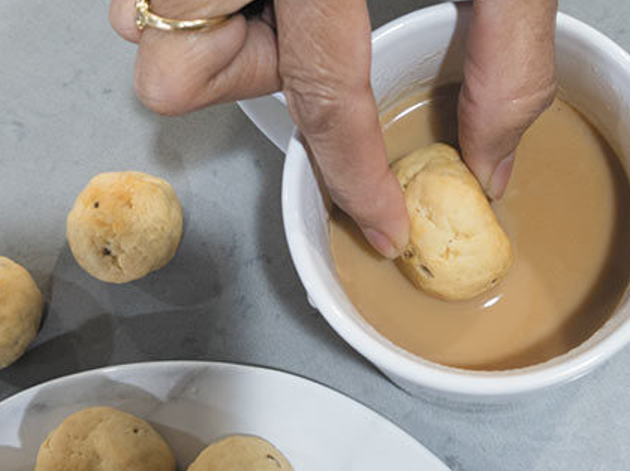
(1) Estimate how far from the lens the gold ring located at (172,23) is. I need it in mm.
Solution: 322 millimetres
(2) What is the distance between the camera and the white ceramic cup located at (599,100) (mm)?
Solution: 341 millimetres
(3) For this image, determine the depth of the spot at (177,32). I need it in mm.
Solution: 324 millimetres
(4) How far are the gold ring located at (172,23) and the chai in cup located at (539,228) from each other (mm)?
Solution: 100 millimetres
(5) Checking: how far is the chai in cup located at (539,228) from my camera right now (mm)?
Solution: 351 millimetres
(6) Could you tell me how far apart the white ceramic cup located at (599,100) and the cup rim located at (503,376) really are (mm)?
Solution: 72 millimetres
